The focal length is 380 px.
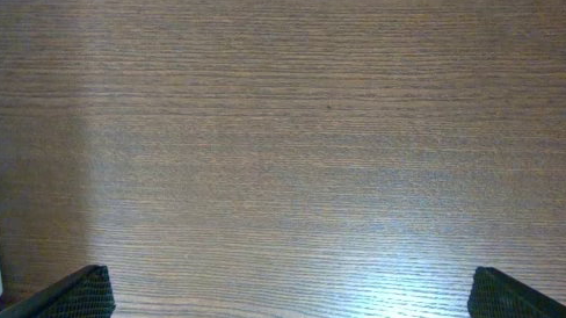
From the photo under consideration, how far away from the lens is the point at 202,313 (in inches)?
11.82

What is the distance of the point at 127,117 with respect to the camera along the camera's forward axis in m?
0.280

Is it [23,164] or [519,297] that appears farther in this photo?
[23,164]

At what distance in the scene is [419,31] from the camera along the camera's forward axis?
0.255 metres

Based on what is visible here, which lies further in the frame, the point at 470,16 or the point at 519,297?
the point at 470,16

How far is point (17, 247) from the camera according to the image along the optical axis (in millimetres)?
303

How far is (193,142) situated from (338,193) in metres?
0.113

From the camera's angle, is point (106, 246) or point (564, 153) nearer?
point (564, 153)

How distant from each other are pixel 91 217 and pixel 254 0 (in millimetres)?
206

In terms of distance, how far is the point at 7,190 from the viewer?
296 millimetres

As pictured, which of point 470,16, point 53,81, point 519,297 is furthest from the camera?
point 53,81

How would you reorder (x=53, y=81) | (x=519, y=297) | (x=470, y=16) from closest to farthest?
(x=519, y=297)
(x=470, y=16)
(x=53, y=81)

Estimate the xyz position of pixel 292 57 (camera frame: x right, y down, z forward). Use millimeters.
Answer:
(7, -72, 264)

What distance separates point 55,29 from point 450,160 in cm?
30.3

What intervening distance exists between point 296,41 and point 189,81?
0.082m

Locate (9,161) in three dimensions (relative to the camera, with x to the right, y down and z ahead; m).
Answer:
(-0.212, 0.002, 0.292)

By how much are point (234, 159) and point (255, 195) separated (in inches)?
1.22

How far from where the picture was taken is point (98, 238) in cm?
29.7

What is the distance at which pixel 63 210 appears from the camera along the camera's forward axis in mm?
295

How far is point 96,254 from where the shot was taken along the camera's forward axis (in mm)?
299

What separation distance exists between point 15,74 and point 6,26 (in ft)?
0.118

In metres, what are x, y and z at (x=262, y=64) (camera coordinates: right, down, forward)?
(-0.014, -0.067, 0.266)

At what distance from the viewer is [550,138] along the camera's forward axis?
26.0 centimetres
